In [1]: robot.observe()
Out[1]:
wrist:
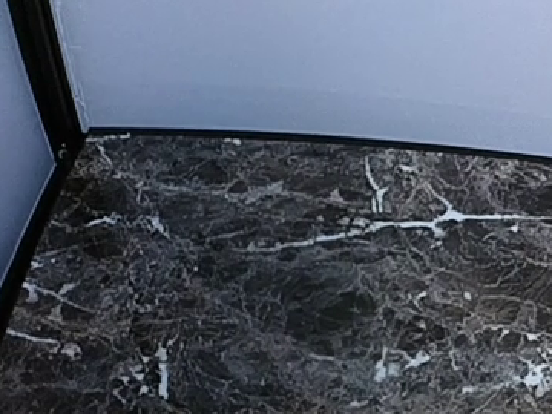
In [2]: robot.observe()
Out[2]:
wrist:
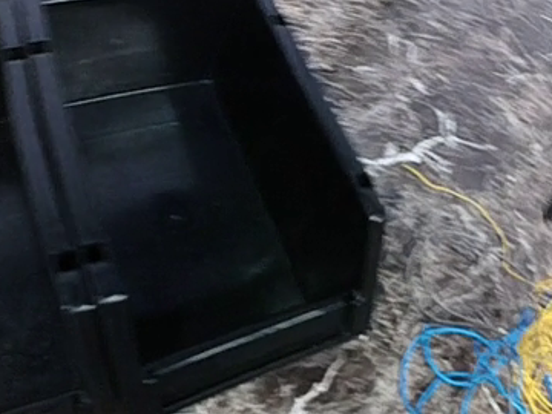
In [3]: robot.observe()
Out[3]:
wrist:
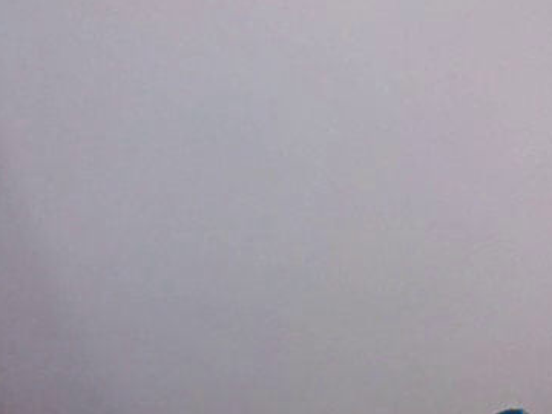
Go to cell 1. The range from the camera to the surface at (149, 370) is 34.3 cm.
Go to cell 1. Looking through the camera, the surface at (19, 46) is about 45.2 cm away.
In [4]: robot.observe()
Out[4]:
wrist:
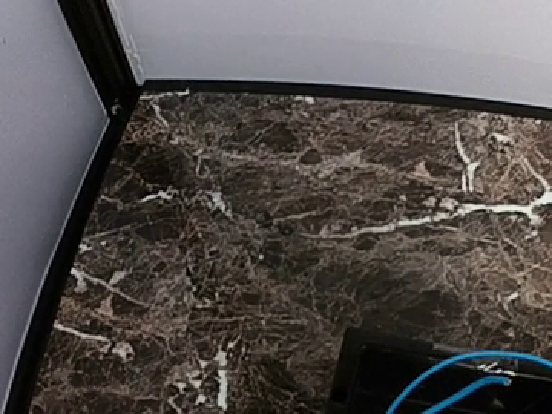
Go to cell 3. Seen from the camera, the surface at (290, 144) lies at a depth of 64.7 cm.
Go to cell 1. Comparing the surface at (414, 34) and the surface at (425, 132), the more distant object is the surface at (425, 132).
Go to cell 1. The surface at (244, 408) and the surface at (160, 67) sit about 33.1 cm from each other.
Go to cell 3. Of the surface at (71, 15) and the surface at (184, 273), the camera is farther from the surface at (184, 273).
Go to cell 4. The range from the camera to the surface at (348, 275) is 34.9 cm.
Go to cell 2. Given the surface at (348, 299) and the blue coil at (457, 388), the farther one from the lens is the blue coil at (457, 388).
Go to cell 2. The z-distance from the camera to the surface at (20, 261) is 22.6 cm.
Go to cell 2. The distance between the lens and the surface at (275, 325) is 20.9 cm.
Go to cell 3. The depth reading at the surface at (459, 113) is 68.5 cm.
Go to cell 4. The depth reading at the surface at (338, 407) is 22.4 cm.
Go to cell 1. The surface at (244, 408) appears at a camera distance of 32.5 cm.
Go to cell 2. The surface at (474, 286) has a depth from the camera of 31.3 cm.
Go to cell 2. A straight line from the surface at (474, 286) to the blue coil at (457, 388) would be 6.9 cm long.
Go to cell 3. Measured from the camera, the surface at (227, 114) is 62.3 cm away.
